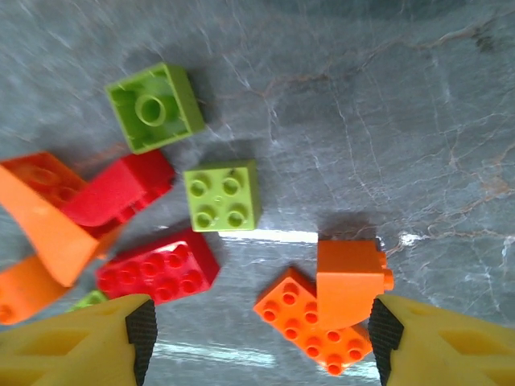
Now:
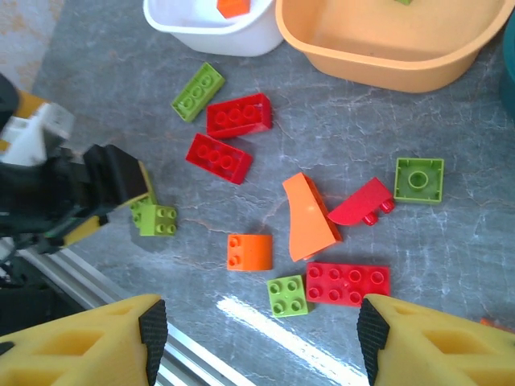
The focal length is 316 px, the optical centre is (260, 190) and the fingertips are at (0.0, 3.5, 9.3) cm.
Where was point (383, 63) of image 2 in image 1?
out of view
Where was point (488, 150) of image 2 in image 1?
[239, 1]
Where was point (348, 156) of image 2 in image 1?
[71, 94]
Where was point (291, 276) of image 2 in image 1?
[87, 296]
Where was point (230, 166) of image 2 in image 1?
out of view
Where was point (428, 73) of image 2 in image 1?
out of view
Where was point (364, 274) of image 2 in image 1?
[162, 259]
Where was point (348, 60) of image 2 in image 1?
out of view
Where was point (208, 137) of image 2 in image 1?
out of view
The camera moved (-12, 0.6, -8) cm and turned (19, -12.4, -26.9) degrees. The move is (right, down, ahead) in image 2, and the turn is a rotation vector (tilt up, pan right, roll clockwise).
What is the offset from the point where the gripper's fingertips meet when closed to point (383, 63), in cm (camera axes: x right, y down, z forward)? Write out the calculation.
Match in image 1: out of view, so can't triangulate
Depth by eye: about 21.0 cm
Right of the camera = (x - centre x) * depth / focal length = (383 - 260) * 21.0 / 316 = 8.2 cm
Down from the camera = (y - centre y) * depth / focal length = (63 - 190) * 21.0 / 316 = -8.4 cm
Offset = (right, down, depth) - fingertips = (8.2, -8.4, 21.0) - (0.0, 3.5, 9.3) = (8.2, -11.9, 11.7) cm
Is that point where the fingertips would close? no
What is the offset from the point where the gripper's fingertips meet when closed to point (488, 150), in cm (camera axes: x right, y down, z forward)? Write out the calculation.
Match in image 1: (239, 1)
Lens distortion: small
Without the rotation = (239, 1) rotated by (-19, 12.4, 26.9) degrees = (362, 141)
Parallax in x = 362 - 488 = -126 px
Pixels from centre = 362 - 260 = 102 px
Depth = (focal length * move right - pixels from centre * move ahead) / parallax = (316 * (-12) - 102 * (-8)) / (-126) = (-3792 - (-816)) / (-126) = -2976 / (-126) = 23.6 cm
Right of the camera: about 17.2 cm
Down from the camera: about -3.0 cm
Offset = (right, down, depth) - fingertips = (17.2, -3.0, 23.6) - (0.0, 3.5, 9.3) = (17.2, -6.5, 14.3) cm
Is that point where the fingertips would close? no
